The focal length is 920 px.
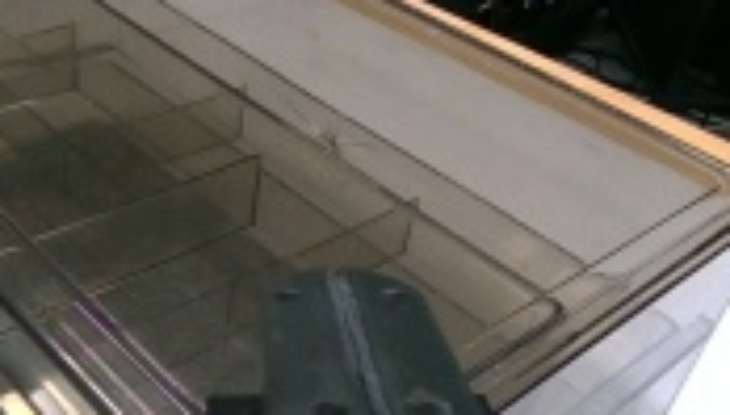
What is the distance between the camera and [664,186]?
190 mm

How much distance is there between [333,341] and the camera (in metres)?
0.092

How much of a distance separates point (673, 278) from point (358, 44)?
11.7 centimetres

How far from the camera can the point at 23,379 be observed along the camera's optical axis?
0.125 meters

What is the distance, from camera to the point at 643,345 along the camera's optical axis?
0.159m

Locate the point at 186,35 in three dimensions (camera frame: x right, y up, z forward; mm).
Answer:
(-57, 54, 289)

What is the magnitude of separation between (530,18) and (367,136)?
193.6cm

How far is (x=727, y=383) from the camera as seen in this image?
0.290 meters

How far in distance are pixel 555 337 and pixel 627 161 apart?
0.077 metres

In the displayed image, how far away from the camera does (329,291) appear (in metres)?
0.107

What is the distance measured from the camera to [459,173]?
22.7 cm

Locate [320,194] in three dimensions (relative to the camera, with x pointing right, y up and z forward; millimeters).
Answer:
(-13, 3, 249)

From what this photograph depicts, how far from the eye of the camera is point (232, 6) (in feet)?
0.895

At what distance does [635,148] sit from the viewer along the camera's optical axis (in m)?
0.194

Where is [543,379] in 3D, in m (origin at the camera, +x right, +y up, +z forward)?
(0.021, -0.021, 0.113)
